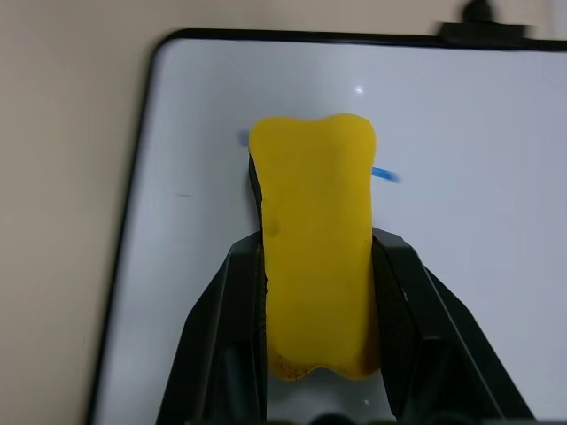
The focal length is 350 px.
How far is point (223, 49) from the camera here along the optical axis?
0.120 meters

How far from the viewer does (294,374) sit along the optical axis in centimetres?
8.0

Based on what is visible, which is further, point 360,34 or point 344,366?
point 360,34

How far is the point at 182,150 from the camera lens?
0.112 meters

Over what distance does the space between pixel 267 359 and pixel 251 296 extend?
0.017 meters

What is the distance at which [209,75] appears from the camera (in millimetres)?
118

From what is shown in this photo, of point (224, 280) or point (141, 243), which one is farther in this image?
point (141, 243)

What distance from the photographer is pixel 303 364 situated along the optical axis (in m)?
0.080

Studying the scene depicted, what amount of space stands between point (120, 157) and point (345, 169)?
2.84 inches

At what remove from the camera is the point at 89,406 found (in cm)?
9.8

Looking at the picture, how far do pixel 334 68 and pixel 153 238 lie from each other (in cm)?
8.2

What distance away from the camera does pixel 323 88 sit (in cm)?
11.7

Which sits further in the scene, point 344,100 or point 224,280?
point 344,100

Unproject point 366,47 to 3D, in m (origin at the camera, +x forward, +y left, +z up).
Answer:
(0.121, -0.030, 0.057)

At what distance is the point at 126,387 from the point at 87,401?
12mm

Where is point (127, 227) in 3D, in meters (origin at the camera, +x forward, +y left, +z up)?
(0.108, 0.047, -0.005)

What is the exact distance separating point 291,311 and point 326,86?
0.248 feet

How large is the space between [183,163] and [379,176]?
0.205 ft

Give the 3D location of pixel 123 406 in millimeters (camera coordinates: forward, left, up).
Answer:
(97, 44, -55)

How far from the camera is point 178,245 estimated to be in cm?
10.6

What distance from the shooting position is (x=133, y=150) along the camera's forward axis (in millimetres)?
115
